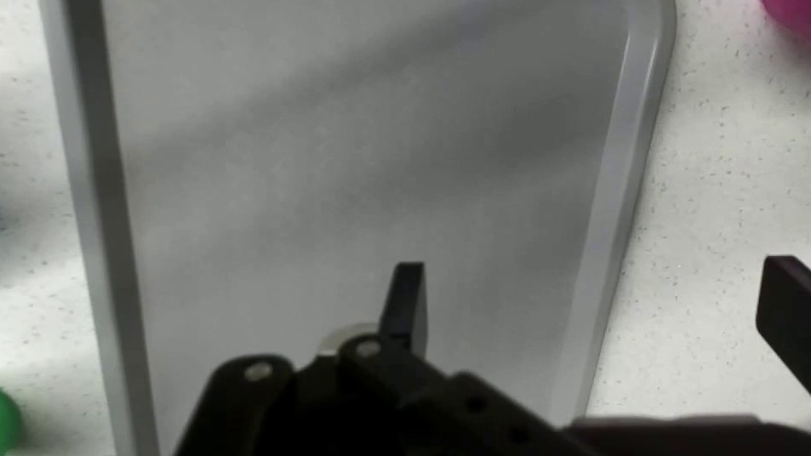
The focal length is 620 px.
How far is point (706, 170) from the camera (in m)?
0.395
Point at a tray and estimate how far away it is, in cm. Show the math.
Location: (358, 88)
Endpoints: (76, 214), (653, 118)
Size in pixels = sqrt((653 - 76)^2 + (214 - 118)^2) = 585 px
Real size: about 31.1 cm
Depth = focal length * real size / size in pixels = 620 * 31.1 / 585 = 33.0 cm
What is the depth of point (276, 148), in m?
0.334
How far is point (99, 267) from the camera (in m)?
0.331
